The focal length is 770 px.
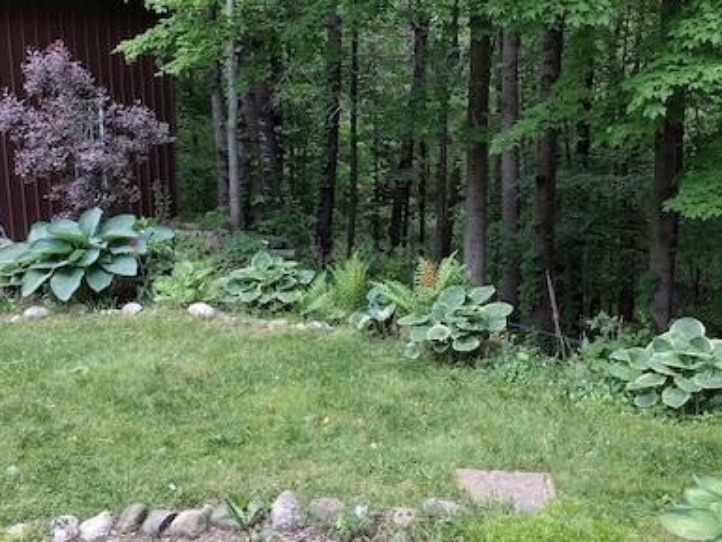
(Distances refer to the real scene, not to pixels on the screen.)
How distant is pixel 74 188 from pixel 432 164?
10174 mm

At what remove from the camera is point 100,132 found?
7.35 meters

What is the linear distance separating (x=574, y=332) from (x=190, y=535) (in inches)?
345

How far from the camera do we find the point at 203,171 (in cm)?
1375

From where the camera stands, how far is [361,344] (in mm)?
5182

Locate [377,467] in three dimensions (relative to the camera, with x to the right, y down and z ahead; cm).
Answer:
(8, 85, 345)

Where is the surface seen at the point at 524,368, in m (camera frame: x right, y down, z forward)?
(0.97, 0.57, 4.64)

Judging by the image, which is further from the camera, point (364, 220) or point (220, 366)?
point (364, 220)

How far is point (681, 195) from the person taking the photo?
5.71 meters

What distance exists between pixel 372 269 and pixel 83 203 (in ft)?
12.1

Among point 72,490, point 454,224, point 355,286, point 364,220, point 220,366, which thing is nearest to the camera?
point 72,490

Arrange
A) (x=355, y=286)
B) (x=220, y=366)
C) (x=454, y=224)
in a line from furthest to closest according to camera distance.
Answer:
1. (x=454, y=224)
2. (x=355, y=286)
3. (x=220, y=366)

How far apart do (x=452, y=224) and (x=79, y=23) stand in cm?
821

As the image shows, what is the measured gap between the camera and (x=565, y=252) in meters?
11.3

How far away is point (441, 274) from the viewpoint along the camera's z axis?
534 centimetres

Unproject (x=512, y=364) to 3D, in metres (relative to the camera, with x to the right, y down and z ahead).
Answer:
(0.91, 0.56, 4.67)

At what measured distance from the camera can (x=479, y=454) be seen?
141 inches

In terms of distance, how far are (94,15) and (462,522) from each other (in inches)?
321

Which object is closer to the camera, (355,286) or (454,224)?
(355,286)

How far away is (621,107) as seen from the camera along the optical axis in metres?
6.17

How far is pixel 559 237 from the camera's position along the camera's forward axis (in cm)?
1092

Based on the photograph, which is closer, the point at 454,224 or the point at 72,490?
the point at 72,490

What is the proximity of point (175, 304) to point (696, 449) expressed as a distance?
12.7 feet
